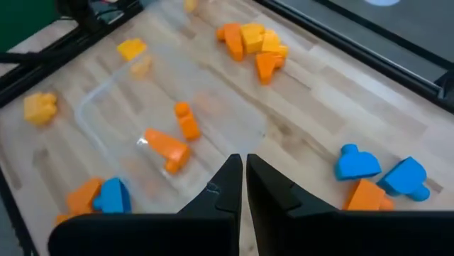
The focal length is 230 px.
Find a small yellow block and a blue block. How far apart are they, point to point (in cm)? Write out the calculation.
Small yellow block: pixel (133, 46), depth ~ 57.0 cm
Blue block: pixel (357, 164), depth ~ 38.3 cm
Difference across the image ~ 52.0 cm
Depth difference = 57.0 - 38.3 = 18.7 cm
Straight-line distance = sqrt(difference across the image**2 + depth difference**2) = sqrt(52.0**2 + 18.7**2) = 55.3 cm
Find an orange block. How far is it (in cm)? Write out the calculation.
Location: (183, 113)
Edges: (178, 102), (194, 139)
Apparent size = sqrt((194 - 178)**2 + (139 - 102)**2) = 40 px
Physical size ~ 7.9 cm
Depth = focal length * physical size / apparent size = 230 * 7.9 / 40 = 45.4 cm
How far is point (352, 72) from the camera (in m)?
0.495
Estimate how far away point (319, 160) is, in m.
0.425
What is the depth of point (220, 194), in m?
0.067
